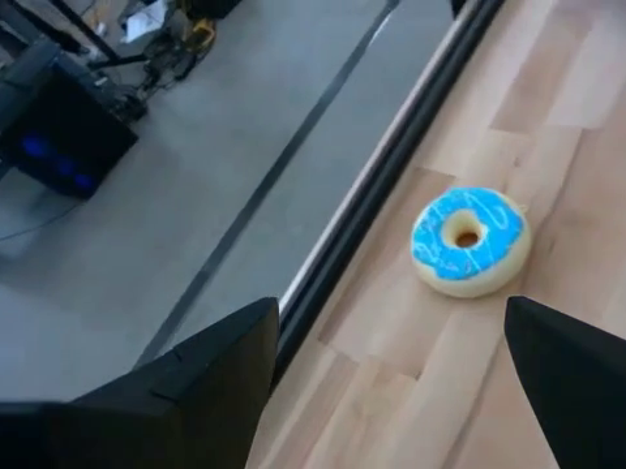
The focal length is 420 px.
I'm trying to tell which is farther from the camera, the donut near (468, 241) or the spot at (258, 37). the spot at (258, 37)
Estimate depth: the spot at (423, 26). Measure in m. 1.881 m
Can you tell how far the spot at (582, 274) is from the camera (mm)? 257 mm
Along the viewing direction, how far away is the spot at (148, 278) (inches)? 72.6 in
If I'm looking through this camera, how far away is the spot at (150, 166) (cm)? 229.7 cm
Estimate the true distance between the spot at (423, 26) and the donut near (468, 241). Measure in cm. 189.0 cm
